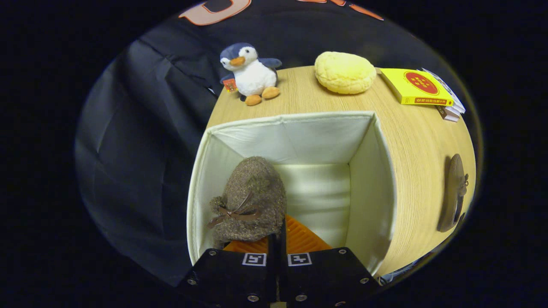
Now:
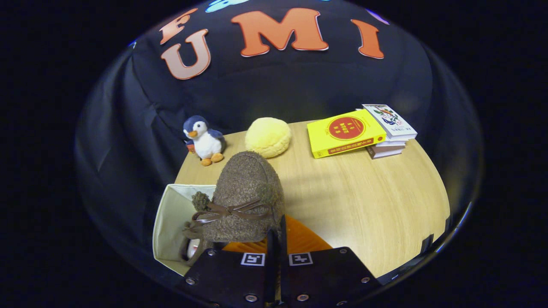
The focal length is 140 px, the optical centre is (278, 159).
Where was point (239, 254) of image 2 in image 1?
on the gripper
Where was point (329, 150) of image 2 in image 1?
[415, 99]
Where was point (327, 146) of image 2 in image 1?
[413, 94]
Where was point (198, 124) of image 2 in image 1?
[246, 49]
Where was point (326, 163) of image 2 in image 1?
[412, 111]
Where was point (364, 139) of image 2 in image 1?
[441, 98]
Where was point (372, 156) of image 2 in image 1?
[443, 117]
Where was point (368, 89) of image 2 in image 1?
out of view
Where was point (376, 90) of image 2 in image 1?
out of view
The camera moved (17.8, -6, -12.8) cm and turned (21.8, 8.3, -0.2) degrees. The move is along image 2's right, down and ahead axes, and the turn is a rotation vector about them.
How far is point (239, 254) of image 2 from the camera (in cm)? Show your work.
Match in image 1: it moves with the camera, so can't triangulate
Estimated depth ≈ 6.3 cm
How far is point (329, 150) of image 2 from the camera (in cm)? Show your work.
Match in image 1: (415, 99)
Lens distortion: too large to triangulate
Estimated depth ≈ 43.6 cm
